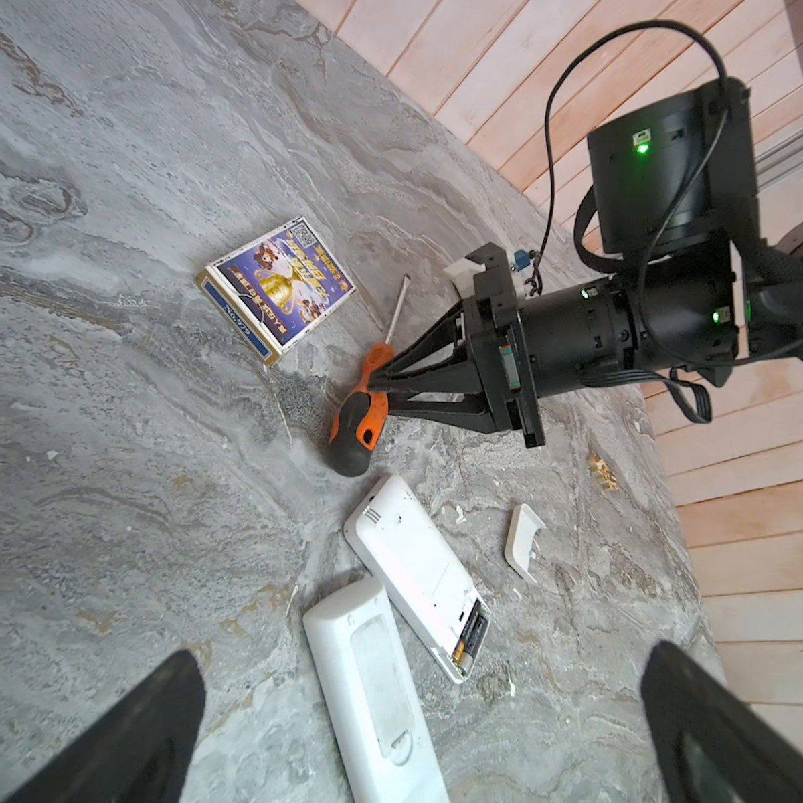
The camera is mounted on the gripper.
The long white remote located at 370,694 right or left of gripper? left
What displacement of the short white remote located at 412,556, in camera-frame left/right, up/down and forward/back, would make it coincide with the long white remote located at 370,694? (in m) Use signs: + is right and up and forward. [-0.020, -0.050, -0.054]
